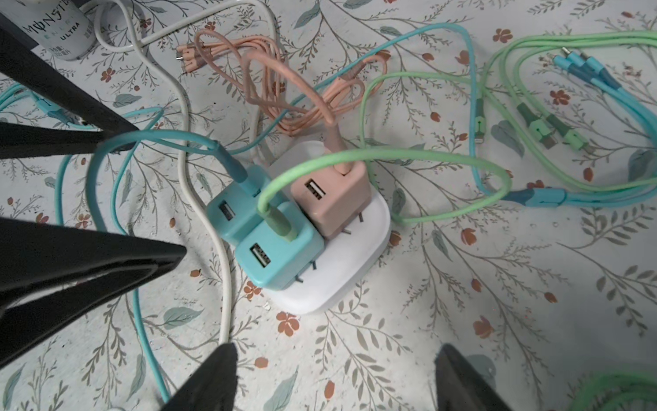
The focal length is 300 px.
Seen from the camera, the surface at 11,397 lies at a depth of 23.5 cm.
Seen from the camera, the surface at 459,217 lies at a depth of 21.5 cm.
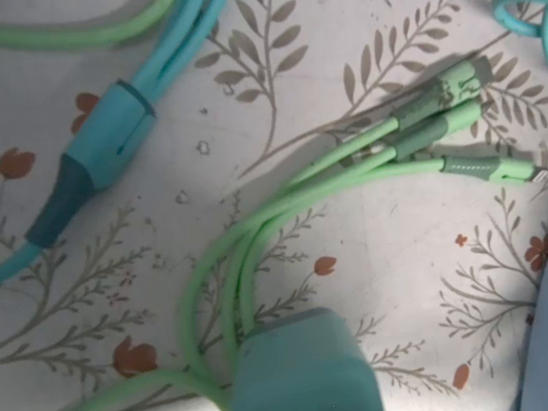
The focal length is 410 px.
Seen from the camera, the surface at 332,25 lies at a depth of 13.0 cm.
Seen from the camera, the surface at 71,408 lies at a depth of 12.1 cm.
